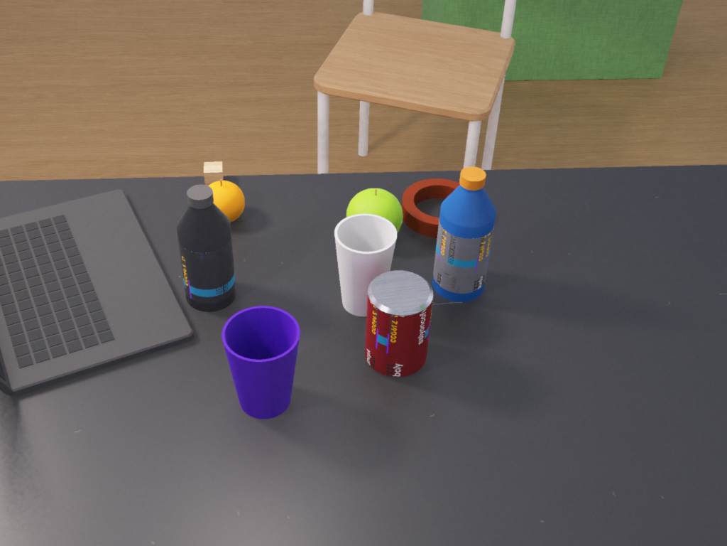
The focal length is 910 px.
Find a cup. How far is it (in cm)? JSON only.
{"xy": [362, 263], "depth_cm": 107.7}
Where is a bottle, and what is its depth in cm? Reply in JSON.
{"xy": [206, 252], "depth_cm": 108.2}
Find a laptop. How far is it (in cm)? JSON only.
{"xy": [80, 293], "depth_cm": 114.7}
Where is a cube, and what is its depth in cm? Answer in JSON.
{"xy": [213, 172], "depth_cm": 132.3}
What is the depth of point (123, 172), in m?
2.68
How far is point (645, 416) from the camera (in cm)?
104.1
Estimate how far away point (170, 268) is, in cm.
120.5
